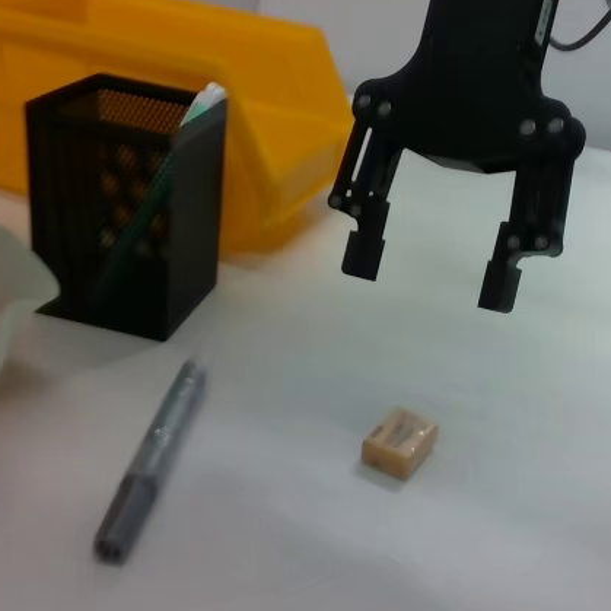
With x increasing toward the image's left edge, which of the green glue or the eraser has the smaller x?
the eraser
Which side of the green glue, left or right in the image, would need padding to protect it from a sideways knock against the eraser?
right
